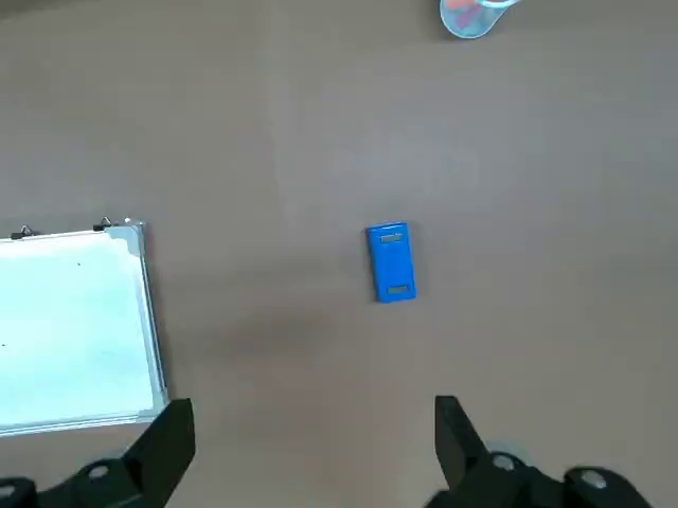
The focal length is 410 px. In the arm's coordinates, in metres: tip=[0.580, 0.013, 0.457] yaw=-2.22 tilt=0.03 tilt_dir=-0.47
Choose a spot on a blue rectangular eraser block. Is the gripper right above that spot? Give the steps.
Blue rectangular eraser block: pixel (389, 238)
Going straight down, the gripper lands at: (337, 265)
Offset right in the picture ≈ 0.073 m
Offset up in the picture ≈ 0.040 m
Picture right, in the arm's axes = (cos(yaw), sin(yaw)) = (cos(-2.22), sin(-2.22)) = (-0.605, -0.797)
Picture up, in the arm's axes = (-sin(yaw), cos(yaw)) = (0.797, -0.605)
Move = offset right · picture right + offset up · picture up = 0.073 · (-0.605, -0.797) + 0.040 · (0.797, -0.605) = (-0.012, -0.082) m
Target = tip + move = (0.580, 0.013) + (-0.012, -0.082) = (0.568, -0.069) m
Distance to move = √((-0.012)² + (-0.082)²) = 0.083 m
Lined up (within 0.02 m)? 0.083 ≥ 0.02, so no
